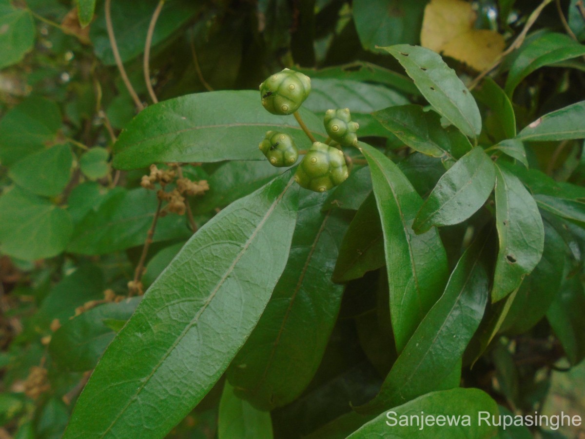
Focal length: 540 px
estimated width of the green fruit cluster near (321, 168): 1.1cm.
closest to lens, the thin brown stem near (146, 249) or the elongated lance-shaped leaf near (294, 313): The elongated lance-shaped leaf.
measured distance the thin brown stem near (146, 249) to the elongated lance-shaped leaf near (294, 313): 6.7cm.
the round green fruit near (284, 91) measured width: 1.2cm.
